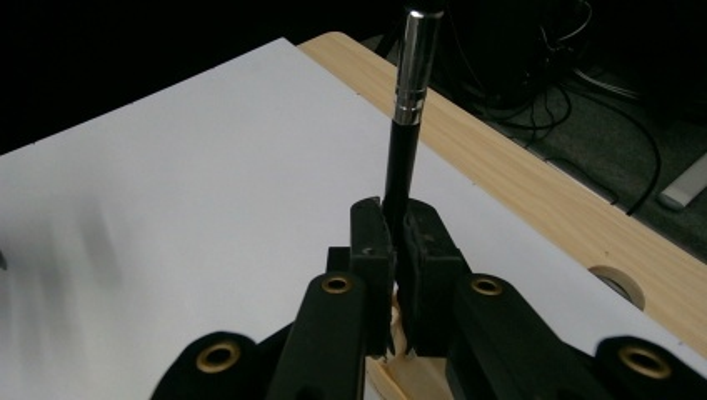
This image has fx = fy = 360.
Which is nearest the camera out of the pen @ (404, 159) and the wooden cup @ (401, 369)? The pen.
